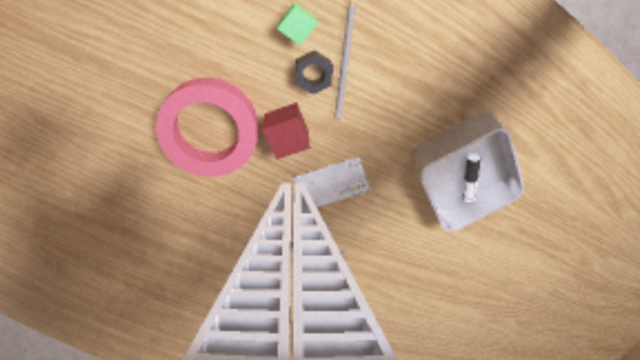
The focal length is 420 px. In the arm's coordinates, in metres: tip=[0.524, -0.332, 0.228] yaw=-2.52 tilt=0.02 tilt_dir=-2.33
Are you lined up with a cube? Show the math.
Cube: at (296, 23)
Where the gripper would land: (289, 29)
Error right in the image ≈ 0.007 m
Error up in the image ≈ 0.006 m
Image right, in the arm's axes = (cos(yaw), sin(yaw)) = (cos(-2.52), sin(-2.52)) = (-0.813, -0.582)
Image up, in the arm's axes = (-sin(yaw), cos(yaw)) = (0.582, -0.813)
Move = error right * image right + error up * image up = 0.007 * (-0.813, -0.582) + 0.006 * (0.582, -0.813) = (-0.002, -0.009) m
Target = tip + move = (0.524, -0.332) + (-0.002, -0.009) = (0.522, -0.341) m
Length of the move = sqrt((-0.002)^2 + (-0.009)^2) = 0.009 m
Lined up (within 0.02 m)? 0.009 < 0.02, so yes
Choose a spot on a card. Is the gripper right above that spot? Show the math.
Card: at (334, 181)
Where the gripper would land: (289, 29)
Error right in the image ≈ 0.058 m
Error up in the image ≈ -0.197 m
Image right, in the arm's axes = (cos(yaw), sin(yaw)) = (cos(-2.52), sin(-2.52)) = (-0.813, -0.582)
Image up, in the arm's axes = (-sin(yaw), cos(yaw)) = (0.582, -0.813)
Move = error right * image right + error up * image up = 0.058 * (-0.813, -0.582) + (-0.197) * (0.582, -0.813) = (-0.162, 0.126) m
Target = tip + move = (0.524, -0.332) + (-0.162, 0.126) = (0.362, -0.206) m
Length of the move = sqrt((-0.162)^2 + 0.126^2) = 0.205 m
Lined up (within 0.02 m)? 0.205 >= 0.02, so no
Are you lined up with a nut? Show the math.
Nut: at (314, 83)
Where the gripper would land: (289, 29)
Error right in the image ≈ 0.028 m
Error up in the image ≈ -0.064 m
Image right, in the arm's axes = (cos(yaw), sin(yaw)) = (cos(-2.52), sin(-2.52)) = (-0.813, -0.582)
Image up, in the arm's axes = (-sin(yaw), cos(yaw)) = (0.582, -0.813)
Move = error right * image right + error up * image up = 0.028 * (-0.813, -0.582) + (-0.064) * (0.582, -0.813) = (-0.060, 0.036) m
Target = tip + move = (0.524, -0.332) + (-0.060, 0.036) = (0.464, -0.296) m
Length of the move = sqrt((-0.060)^2 + 0.036^2) = 0.070 m
Lined up (within 0.02 m)? 0.070 >= 0.02, so no
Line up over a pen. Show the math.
Pen: at (345, 56)
Where the gripper would land: (289, 29)
Error right in the image ≈ 0.060 m
Error up in the image ≈ -0.034 m
Image right, in the arm's axes = (cos(yaw), sin(yaw)) = (cos(-2.52), sin(-2.52)) = (-0.813, -0.582)
Image up, in the arm's axes = (-sin(yaw), cos(yaw)) = (0.582, -0.813)
Move = error right * image right + error up * image up = 0.060 * (-0.813, -0.582) + (-0.034) * (0.582, -0.813) = (-0.069, -0.007) m
Target = tip + move = (0.524, -0.332) + (-0.069, -0.007) = (0.455, -0.339) m
Length of the move = sqrt((-0.069)^2 + (-0.007)^2) = 0.069 m
Already lined up (within 0.02 m)? 0.069 >= 0.02, so no
